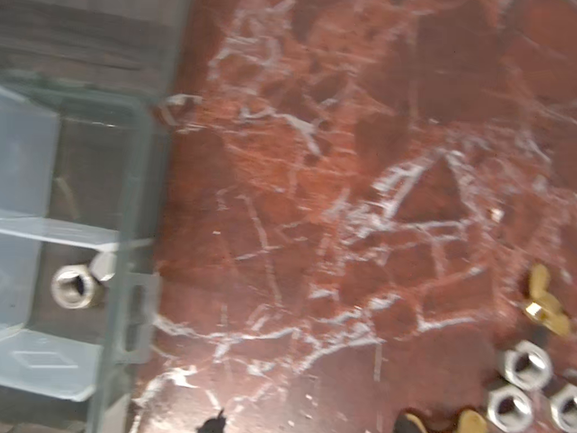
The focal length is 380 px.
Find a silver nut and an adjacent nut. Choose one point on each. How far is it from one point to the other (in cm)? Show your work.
Silver nut: pixel (572, 405), depth ≈ 21.5 cm
Adjacent nut: pixel (528, 364), depth ≈ 22.0 cm
Gap across the image ≈ 3.1 cm
Depth gap = 22.0 − 21.5 = 0.5 cm
Distance = √(gap across the image² + depth gap²) = √(3.1² + 0.5²) = 3.1 cm
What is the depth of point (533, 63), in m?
0.219
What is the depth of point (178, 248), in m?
0.231
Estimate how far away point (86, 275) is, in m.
0.217
